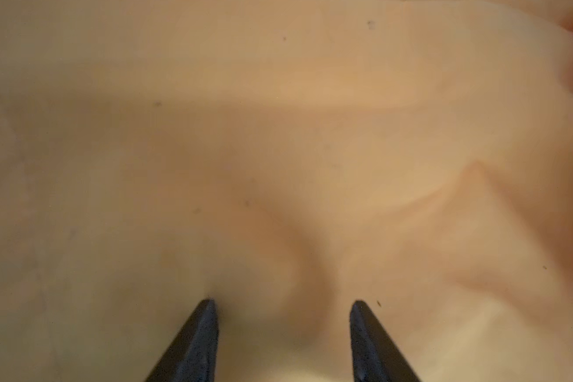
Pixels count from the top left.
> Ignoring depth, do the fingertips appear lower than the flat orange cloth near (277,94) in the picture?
Yes.
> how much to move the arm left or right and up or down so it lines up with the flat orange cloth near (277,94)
0.2 cm to the left, 5.8 cm up.
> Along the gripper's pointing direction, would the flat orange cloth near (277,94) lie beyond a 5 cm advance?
No.
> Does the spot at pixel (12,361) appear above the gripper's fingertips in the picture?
No.
